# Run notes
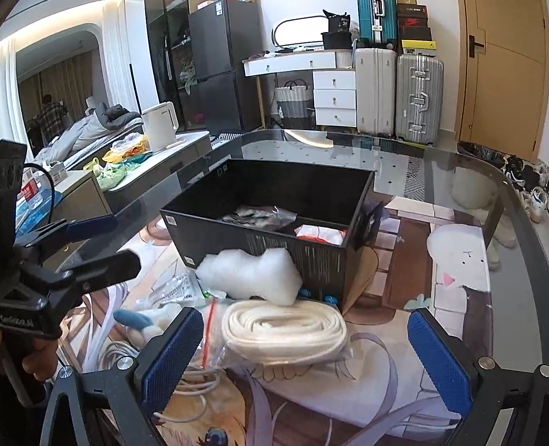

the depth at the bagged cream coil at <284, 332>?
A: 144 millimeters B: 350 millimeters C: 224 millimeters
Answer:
A
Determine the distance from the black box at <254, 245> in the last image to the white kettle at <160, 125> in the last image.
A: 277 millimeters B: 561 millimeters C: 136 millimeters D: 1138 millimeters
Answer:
D
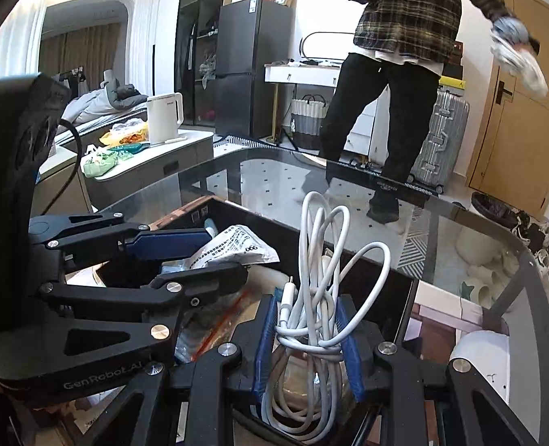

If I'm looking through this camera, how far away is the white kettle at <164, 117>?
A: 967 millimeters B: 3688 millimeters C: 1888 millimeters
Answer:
A
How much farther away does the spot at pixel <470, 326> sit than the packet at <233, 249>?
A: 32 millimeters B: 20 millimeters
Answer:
A
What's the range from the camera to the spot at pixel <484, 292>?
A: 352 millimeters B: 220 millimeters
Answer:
B
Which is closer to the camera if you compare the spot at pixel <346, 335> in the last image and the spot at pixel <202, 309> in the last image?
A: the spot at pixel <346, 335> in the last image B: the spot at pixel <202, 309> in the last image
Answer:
A
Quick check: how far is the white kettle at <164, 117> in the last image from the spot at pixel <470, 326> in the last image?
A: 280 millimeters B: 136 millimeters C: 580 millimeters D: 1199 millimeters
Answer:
D
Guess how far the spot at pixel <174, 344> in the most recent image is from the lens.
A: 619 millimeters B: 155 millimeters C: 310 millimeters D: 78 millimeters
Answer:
D
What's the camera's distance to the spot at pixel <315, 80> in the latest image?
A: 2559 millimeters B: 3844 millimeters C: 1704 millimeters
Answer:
C
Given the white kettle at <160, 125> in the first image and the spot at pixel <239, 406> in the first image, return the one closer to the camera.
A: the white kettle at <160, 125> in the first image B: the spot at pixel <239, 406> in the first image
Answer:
B
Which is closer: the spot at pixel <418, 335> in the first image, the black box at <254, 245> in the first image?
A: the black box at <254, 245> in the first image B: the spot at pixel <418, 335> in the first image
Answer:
B
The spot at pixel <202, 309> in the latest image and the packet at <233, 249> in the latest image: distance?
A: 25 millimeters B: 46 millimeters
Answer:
B
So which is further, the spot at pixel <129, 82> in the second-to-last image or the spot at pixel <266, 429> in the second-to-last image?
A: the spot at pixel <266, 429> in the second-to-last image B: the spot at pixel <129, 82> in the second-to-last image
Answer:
B
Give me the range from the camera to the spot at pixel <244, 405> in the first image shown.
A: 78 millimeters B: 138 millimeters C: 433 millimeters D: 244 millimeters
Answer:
B
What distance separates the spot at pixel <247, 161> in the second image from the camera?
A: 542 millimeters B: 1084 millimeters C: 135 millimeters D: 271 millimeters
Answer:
A
